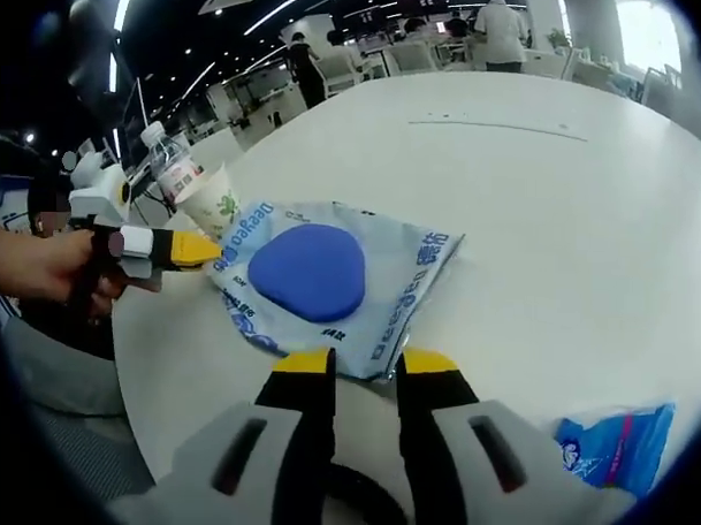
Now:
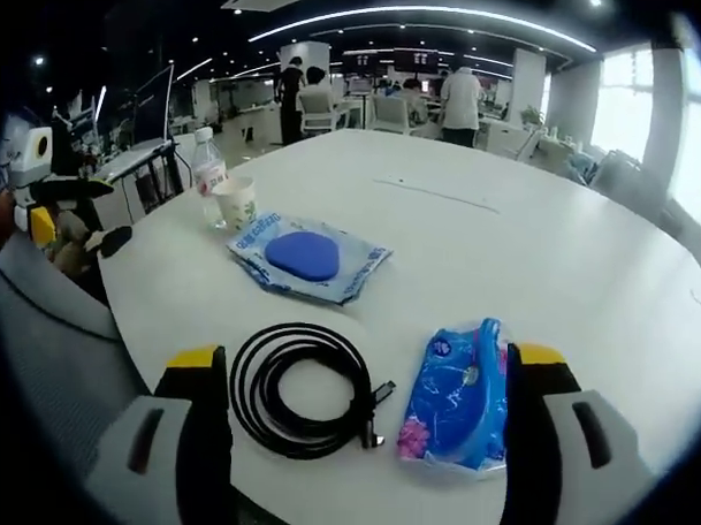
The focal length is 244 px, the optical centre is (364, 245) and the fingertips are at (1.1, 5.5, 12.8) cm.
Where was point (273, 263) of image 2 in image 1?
[260, 291]
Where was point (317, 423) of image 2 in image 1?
out of view
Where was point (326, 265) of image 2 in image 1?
[341, 287]
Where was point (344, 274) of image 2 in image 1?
[376, 302]
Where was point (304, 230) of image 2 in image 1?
[305, 222]
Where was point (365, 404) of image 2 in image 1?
out of view
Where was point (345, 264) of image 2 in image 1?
[376, 279]
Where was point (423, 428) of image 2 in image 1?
out of view
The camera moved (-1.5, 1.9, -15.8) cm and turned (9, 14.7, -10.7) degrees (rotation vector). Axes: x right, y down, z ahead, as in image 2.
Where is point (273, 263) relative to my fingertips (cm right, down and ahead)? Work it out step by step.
In image 1: (260, 291)
Lens distortion: small
With the camera's turn undone = (260, 291) rotated by (-9, -14.7, 10.7) degrees = (155, 312)
Shift in x = 155 − 273 = -118 px
Pixels from centre = 155 − 364 = -209 px
Depth = (focal length × move right − pixels from centre × move ahead) ÷ shift = (244 × (-1.5) − (-209) × (-15.8)) ÷ (-118) = (-366 − 3302.2) ÷ (-118) = -3668.2 ÷ (-118) = 31.1 cm
Right of the camera ≈ -12.3 cm
Down from the camera ≈ 2.4 cm
Offset = (right, down, depth) − fingertips = (-12.3, 2.4, 31.1) − (1.1, 5.5, 12.8) = (-13.4, -3.1, 18.3) cm
Between the fingers? no
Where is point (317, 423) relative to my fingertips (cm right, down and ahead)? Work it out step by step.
In image 1: out of view, so can't triangulate
Depth ≈ 15.0 cm
Right of the camera ≈ -3.7 cm
Down from the camera ≈ 13.9 cm
Offset = (right, down, depth) − fingertips = (-3.7, 13.9, 15.0) − (1.1, 5.5, 12.8) = (-4.8, 8.4, 2.2) cm
Between the fingers? no
